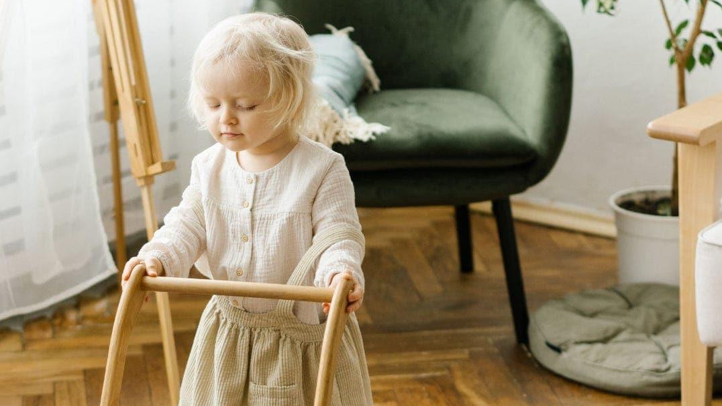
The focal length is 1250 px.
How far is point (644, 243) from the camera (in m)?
2.850
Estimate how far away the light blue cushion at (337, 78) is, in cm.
267.2
